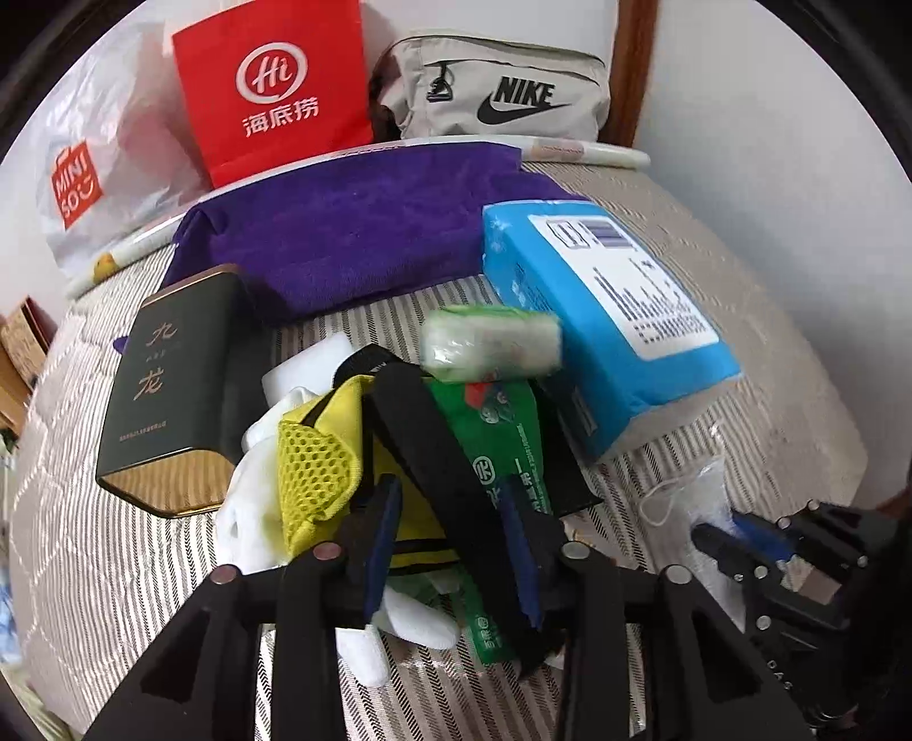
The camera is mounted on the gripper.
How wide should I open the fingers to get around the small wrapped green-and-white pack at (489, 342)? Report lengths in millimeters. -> I'd estimate 29 millimeters.
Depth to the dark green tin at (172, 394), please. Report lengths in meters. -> It's about 0.112 meters away.
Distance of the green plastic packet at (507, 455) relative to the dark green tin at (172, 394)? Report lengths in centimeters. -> About 14.0 centimeters, straight-line.
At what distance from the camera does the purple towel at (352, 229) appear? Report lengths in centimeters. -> Maybe 26.7 centimeters.
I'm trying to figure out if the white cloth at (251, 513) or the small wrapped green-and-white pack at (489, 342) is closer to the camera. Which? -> Going with the white cloth.
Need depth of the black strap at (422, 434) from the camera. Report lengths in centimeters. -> Roughly 12.1 centimeters from the viewpoint.
